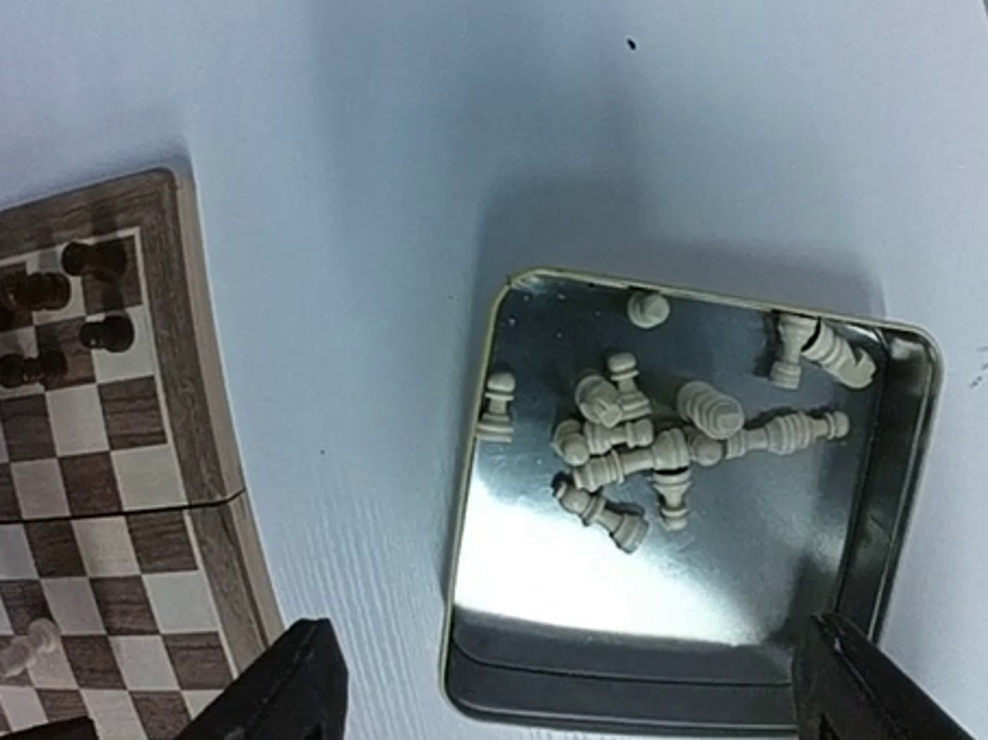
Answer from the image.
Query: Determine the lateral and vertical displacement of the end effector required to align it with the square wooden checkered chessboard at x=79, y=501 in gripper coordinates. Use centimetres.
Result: 21.9 cm left, then 12.4 cm down
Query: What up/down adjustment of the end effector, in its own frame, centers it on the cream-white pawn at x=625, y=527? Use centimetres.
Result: 14.0 cm down
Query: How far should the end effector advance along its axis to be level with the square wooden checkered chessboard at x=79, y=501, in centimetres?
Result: ~14.5 cm
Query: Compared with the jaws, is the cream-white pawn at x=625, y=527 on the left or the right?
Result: Right
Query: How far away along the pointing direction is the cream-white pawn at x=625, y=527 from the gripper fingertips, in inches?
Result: ~6.5 in
